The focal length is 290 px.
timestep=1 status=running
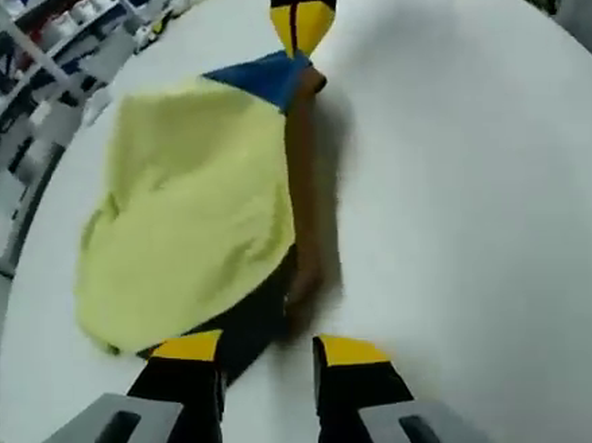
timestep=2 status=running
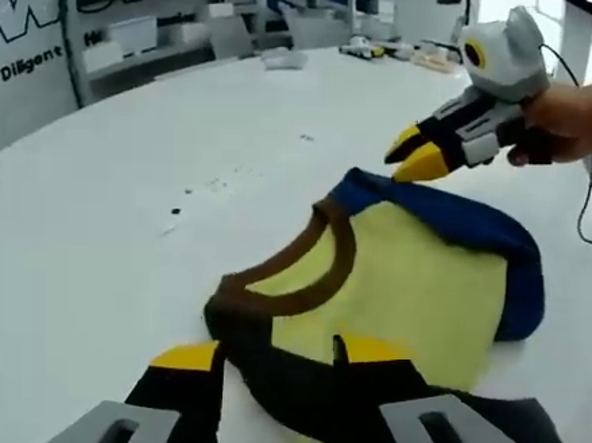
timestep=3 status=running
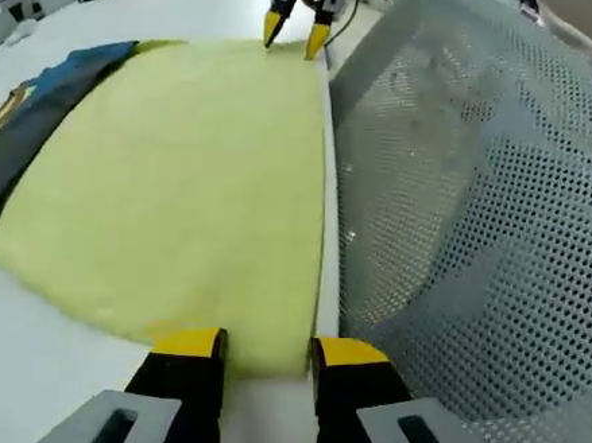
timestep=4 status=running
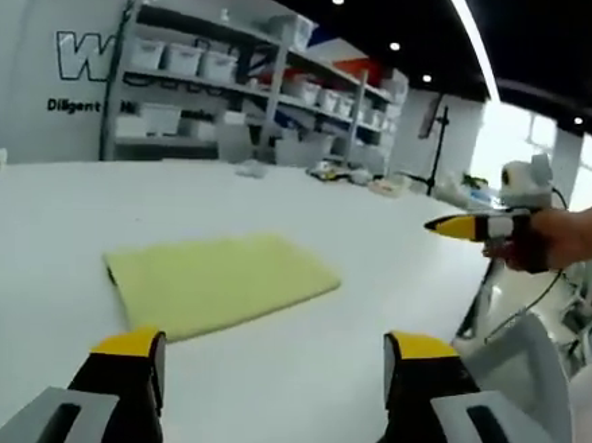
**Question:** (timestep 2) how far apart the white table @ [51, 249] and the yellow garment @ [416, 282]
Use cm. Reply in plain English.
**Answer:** Looks like 35.1 centimetres.

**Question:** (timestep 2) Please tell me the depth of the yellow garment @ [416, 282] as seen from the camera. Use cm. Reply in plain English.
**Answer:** Depth: 19.9 centimetres.

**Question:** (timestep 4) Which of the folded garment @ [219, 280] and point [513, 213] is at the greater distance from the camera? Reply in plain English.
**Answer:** the folded garment @ [219, 280]

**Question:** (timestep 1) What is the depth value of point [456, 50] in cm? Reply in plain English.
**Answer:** Its depth is about 17.8 centimetres.

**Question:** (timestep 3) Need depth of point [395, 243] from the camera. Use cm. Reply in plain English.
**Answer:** It's about 14.9 centimetres away.

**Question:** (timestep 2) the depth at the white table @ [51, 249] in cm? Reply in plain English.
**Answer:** 22.4 centimetres.

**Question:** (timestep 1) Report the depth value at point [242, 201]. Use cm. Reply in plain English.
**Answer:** 18.2 centimetres.

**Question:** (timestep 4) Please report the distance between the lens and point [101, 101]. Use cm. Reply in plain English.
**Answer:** About 198.7 centimetres.

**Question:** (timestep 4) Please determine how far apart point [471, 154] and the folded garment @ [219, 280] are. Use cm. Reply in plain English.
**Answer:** I'd say 598.2 centimetres.

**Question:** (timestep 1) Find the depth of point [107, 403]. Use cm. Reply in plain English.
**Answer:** 5.2 centimetres, roughly.

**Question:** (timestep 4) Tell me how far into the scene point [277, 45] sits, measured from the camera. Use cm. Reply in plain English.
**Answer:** Roughly 244.0 centimetres.

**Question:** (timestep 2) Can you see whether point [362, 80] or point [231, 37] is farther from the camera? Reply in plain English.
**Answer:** Looks like point [231, 37].

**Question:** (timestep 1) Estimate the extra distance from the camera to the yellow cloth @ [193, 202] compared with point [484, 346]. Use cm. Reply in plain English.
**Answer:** My estimate is 10.0 centimetres.

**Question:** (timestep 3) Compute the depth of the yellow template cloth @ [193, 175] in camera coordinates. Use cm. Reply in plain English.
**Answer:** I'd estimate 17.4 centimetres.

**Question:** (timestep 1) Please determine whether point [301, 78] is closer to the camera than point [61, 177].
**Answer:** Yes

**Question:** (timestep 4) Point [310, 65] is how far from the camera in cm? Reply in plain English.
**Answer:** Its depth is about 309.3 centimetres.

